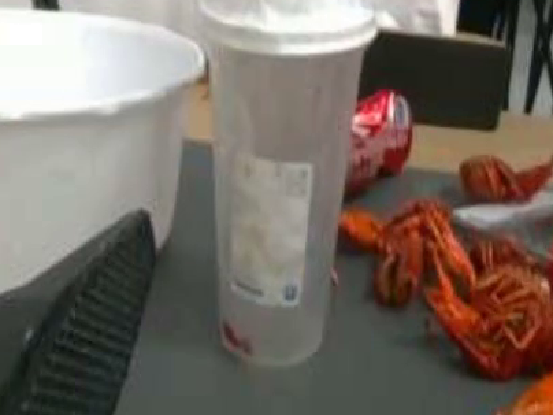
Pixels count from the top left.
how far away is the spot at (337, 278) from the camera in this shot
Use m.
0.422 m
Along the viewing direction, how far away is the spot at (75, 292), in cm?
10.1 cm
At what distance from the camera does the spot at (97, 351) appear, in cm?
10.7 cm
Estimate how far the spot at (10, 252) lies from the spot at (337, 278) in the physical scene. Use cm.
18.4 cm
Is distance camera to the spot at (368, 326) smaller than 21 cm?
No
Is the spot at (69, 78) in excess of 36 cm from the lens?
Yes
